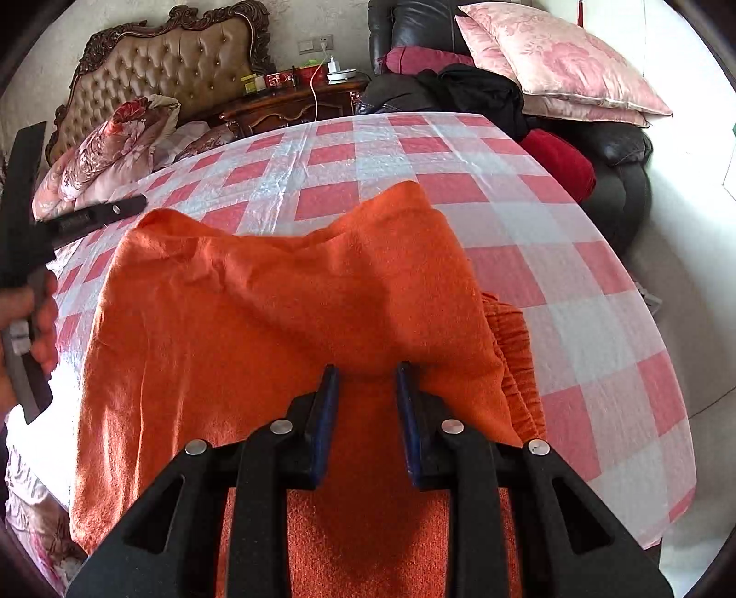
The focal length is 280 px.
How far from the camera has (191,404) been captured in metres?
0.114

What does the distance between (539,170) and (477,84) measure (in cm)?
44.8

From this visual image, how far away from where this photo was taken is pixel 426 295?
11.8cm

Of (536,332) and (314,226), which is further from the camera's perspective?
(314,226)

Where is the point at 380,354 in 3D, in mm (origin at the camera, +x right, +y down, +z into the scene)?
(5, 20, 120)

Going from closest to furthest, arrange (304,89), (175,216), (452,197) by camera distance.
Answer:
(175,216) < (452,197) < (304,89)

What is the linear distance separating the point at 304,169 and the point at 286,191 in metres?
0.051

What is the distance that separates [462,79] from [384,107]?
0.229 m

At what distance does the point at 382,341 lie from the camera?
122 millimetres

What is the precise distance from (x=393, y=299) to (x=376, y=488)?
8.0cm

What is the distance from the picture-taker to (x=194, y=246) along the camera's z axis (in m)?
0.164

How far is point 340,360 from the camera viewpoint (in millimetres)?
123

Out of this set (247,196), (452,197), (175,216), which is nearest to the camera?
(175,216)

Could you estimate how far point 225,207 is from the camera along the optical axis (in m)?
0.264

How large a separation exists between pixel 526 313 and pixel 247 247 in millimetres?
173

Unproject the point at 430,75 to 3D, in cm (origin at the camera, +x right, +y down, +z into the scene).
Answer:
(17.0, -64.7, 58.4)

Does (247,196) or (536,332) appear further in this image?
(247,196)

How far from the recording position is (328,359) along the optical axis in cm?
12.4

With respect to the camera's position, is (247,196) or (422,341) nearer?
(422,341)

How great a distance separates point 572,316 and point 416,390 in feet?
0.419

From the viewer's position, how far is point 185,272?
158 millimetres

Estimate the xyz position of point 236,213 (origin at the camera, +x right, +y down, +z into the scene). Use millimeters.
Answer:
(-133, -94, 252)

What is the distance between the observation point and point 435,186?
9.51 inches
